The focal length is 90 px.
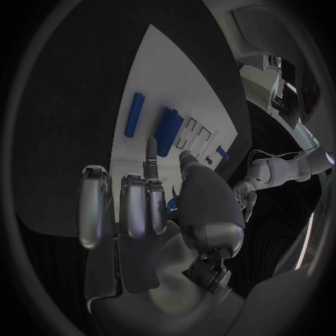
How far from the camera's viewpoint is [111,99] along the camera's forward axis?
0.326 ft

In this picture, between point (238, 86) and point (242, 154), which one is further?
point (242, 154)

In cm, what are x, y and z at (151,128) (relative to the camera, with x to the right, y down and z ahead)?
(-2.4, -5.3, 15.1)

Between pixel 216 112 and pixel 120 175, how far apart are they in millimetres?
238

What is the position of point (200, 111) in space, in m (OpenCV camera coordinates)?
(0.069, -0.092, 0.170)

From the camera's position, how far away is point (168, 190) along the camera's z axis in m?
0.28

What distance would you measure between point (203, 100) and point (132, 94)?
0.13 meters

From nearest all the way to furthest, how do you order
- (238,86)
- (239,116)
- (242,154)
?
(238,86) → (239,116) → (242,154)

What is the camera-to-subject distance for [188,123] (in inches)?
6.32

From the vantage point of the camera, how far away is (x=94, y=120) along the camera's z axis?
0.335 feet

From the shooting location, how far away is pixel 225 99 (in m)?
0.18

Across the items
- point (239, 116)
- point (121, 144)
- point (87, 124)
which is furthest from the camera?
point (239, 116)

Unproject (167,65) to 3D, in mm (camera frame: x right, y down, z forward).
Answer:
(2, -115, 102)

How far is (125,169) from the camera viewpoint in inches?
6.31

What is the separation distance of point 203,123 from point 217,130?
0.215 ft

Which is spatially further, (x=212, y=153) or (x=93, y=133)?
(x=212, y=153)

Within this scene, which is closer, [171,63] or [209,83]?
[171,63]

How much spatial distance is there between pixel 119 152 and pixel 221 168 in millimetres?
449

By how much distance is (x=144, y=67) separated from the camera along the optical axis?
0.09 metres

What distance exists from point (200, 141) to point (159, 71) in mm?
140

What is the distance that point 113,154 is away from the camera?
0.470ft

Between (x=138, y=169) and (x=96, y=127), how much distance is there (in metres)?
0.09

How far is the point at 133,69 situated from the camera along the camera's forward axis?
0.292 ft
